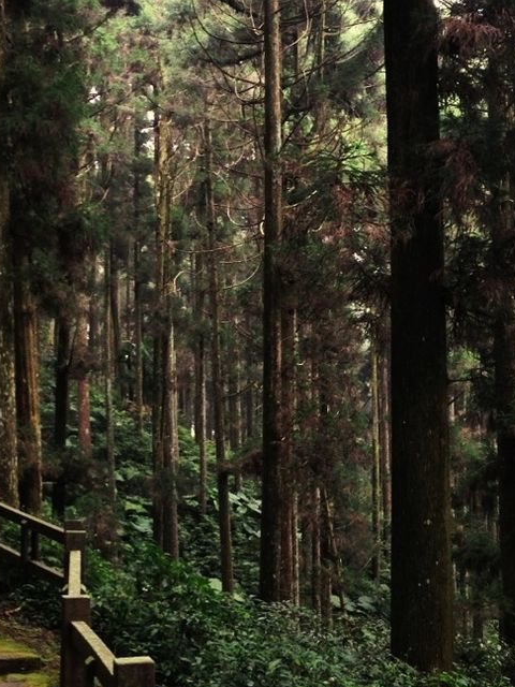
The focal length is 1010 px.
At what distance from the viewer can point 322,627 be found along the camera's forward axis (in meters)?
13.0

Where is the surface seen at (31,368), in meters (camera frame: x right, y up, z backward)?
(-3.83, -0.43, -17.11)

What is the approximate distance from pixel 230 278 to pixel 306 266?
16646 millimetres

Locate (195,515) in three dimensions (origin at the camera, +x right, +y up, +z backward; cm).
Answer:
(-208, -580, -3389)

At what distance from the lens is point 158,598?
11078 mm

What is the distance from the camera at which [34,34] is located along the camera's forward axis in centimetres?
1563

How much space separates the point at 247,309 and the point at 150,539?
24.7 ft

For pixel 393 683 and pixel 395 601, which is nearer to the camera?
pixel 393 683

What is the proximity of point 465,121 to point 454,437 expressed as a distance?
880 inches

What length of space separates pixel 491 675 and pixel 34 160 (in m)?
8.96

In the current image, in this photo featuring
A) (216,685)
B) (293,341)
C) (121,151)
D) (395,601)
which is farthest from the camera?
(121,151)

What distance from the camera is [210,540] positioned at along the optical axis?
104 feet

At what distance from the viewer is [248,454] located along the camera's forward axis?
21.6 metres

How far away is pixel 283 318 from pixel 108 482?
9.09 m

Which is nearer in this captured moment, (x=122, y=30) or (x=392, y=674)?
(x=392, y=674)

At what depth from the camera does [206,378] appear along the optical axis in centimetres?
5389

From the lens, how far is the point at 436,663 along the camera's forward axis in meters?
10.1

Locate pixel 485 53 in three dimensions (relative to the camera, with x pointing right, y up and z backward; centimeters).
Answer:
(247, 314, -1105)

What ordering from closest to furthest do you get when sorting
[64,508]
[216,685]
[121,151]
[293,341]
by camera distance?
1. [216,685]
2. [293,341]
3. [64,508]
4. [121,151]

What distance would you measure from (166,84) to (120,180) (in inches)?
281

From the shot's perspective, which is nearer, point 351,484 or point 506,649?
point 506,649

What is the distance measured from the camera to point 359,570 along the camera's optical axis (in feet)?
103

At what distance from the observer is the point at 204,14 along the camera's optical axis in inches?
1009
